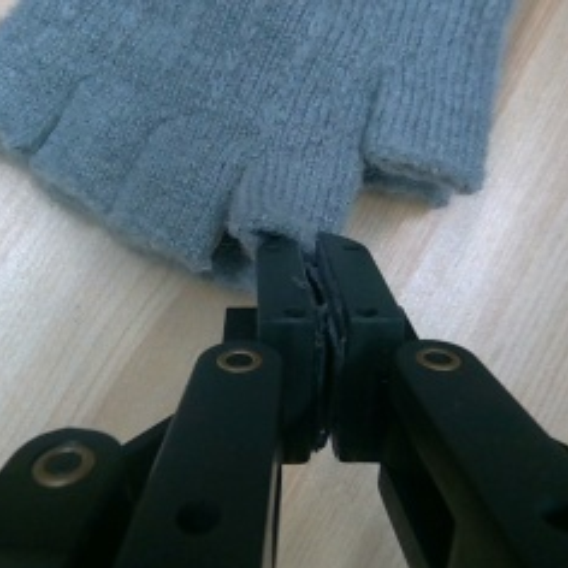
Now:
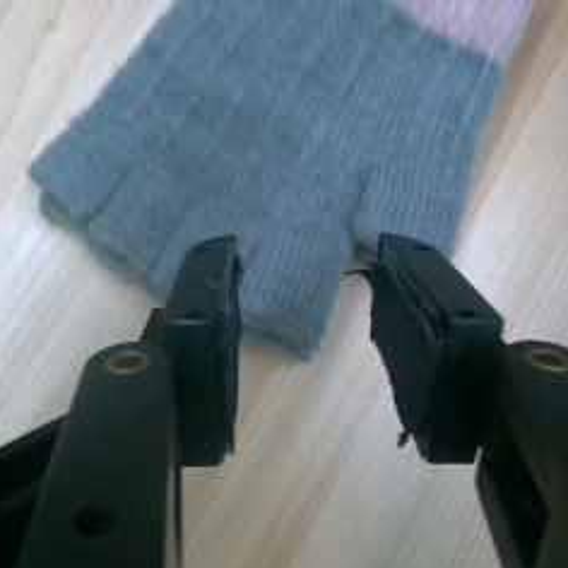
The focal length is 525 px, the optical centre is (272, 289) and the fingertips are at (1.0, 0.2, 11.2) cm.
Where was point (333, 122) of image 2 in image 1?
[332, 13]
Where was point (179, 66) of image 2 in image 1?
out of view
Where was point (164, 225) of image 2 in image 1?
[123, 153]
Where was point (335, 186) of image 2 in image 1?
[339, 95]
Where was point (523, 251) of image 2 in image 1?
[542, 175]
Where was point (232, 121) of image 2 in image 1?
[202, 13]
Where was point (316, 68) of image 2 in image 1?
out of view
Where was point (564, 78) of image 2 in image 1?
out of view
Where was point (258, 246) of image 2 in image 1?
[243, 172]
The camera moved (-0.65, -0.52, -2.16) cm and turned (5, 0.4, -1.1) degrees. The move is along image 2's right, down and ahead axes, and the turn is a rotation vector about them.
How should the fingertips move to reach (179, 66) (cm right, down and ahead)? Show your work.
In image 1: out of view, so can't triangulate
Estimated depth: about 16.3 cm
Right of the camera = (x - centre x) * depth / focal length = (179 - 272) * 16.3 / 525 = -2.9 cm
Down from the camera = (y - centre y) * depth / focal length = (66 - 289) * 16.3 / 525 = -6.9 cm
Offset = (right, down, depth) - fingertips = (-2.9, -6.9, 16.3) - (1.0, 0.2, 11.2) = (-3.9, -7.1, 5.1) cm
Is that point where the fingertips would close? no
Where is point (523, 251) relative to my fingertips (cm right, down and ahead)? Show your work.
In image 1: (542, 175)
Lens distortion: small
Without the rotation = (542, 175) rotated by (-5, -0.4, 1.1) degrees = (535, 228)
Disparity in y = 228 - 251 = -23 px
Pixels from centre = 228 - 289 = -61 px
Depth = (focal length * move down - pixels from centre * move ahead) / disparity = (525 * (-0.52) - (-61) * (-2.16)) / (-23) = (-273 - 131.76) / (-23) = -404.76 / (-23) = 17.6 cm
Right of the camera = (x - centre x) * depth / focal length = (523 - 272) * 17.6 / 525 = 8.4 cm
Down from the camera = (y - centre y) * depth / focal length = (251 - 289) * 17.6 / 525 = -1.3 cm
Offset = (right, down, depth) - fingertips = (8.4, -1.3, 17.6) - (1.0, 0.2, 11.2) = (7.4, -1.5, 6.4) cm
Is that point where the fingertips would close? no
